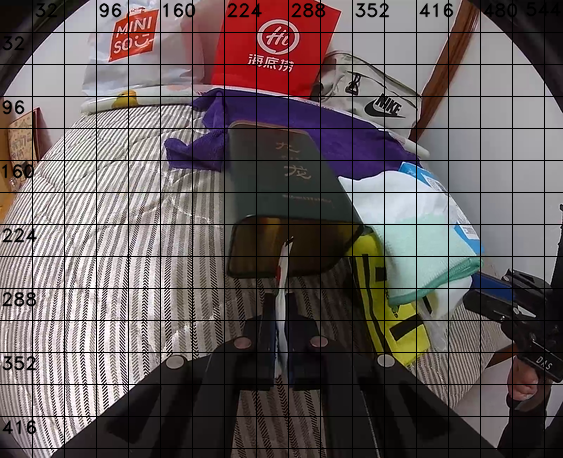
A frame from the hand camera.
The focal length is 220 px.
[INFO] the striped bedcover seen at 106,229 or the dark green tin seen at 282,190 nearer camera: dark green tin
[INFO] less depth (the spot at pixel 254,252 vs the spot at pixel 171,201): spot at pixel 254,252
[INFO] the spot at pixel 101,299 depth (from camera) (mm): 105
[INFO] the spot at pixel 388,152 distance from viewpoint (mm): 346
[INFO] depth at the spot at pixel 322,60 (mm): 337
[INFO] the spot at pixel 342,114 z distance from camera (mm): 372
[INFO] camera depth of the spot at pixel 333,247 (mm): 137
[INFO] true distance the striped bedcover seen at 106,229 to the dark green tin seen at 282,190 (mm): 145
